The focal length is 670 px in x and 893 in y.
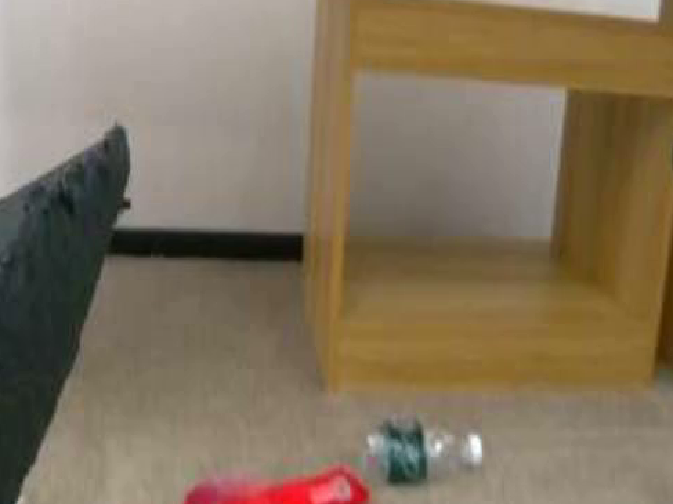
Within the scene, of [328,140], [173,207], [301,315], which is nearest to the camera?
[328,140]

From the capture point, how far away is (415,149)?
4.982ft

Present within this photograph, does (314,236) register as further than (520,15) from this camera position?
Yes

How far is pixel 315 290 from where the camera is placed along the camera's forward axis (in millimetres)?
1184

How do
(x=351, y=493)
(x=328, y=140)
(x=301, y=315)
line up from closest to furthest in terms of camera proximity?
(x=351, y=493)
(x=328, y=140)
(x=301, y=315)

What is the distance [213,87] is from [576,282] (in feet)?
2.632

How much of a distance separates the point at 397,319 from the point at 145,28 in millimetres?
716

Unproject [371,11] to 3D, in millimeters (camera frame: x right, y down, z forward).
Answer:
(52, -267, 963)

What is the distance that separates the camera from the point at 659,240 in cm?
111.3

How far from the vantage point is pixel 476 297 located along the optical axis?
1.191 m

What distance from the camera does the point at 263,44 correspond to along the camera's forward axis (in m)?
1.417

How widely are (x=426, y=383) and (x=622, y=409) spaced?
1.044 ft

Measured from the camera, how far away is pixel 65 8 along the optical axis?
134.5 cm

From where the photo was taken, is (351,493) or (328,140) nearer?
(351,493)

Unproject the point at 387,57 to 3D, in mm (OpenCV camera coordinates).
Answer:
(77, -219, 978)

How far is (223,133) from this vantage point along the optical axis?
1442mm

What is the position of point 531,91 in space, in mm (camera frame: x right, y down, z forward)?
(457, -283, 1530)

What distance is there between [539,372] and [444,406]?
18.7 cm

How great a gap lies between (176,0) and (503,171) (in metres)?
0.795

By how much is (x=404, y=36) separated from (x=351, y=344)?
0.368 m

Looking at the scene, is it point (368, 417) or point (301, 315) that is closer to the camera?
point (368, 417)

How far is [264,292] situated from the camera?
136.3cm

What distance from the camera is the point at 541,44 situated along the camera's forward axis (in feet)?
3.319
